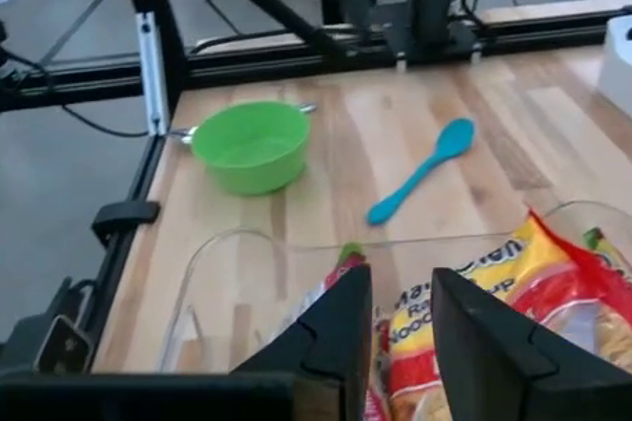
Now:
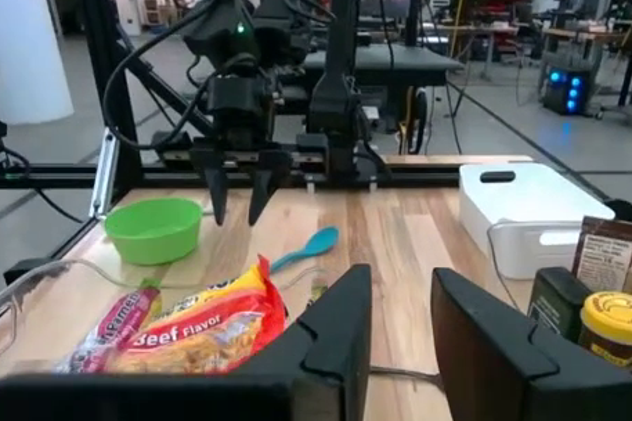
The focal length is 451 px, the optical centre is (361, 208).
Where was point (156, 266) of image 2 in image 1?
[269, 195]
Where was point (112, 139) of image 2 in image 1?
[150, 29]
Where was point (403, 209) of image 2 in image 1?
[522, 83]
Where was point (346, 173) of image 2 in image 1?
[438, 43]
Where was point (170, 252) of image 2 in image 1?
[282, 176]
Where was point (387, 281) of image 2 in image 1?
[554, 181]
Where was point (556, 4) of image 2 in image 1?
out of view
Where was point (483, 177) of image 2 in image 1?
[631, 34]
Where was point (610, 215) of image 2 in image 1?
out of view
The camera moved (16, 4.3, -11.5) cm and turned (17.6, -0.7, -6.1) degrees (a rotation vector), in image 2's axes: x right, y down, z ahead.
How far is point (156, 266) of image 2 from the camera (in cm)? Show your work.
Same point in image 1: (269, 195)
Lens distortion: small
With the camera's turn undone = (269, 195) rotated by (-17.6, 0.7, 6.1) degrees = (266, 326)
Shift in x = 266 − 156 = 110 px
Pixels from centre = 266 − 361 = -95 px
Depth = (focal length × move right − pixels from centre × move ahead) / shift = (451 × 16 − (-95) × (-11.5)) / 110 = (7216 − 1092.5) / 110 = 6123.5 / 110 = 55.7 cm
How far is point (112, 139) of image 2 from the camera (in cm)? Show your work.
Same point in image 1: (150, 29)
Lens distortion: small
With the camera's turn undone = (150, 29) rotated by (-17.6, 0.7, 6.1) degrees = (184, 157)
Shift in x = 184 − 112 = 72 px
Pixels from centre = 184 − 361 = -177 px
Depth = (focal length × move right − pixels from centre × move ahead) / shift = (451 × 16 − (-177) × (-11.5)) / 72 = (7216 − 2035.5) / 72 = 5180.5 / 72 = 72.0 cm
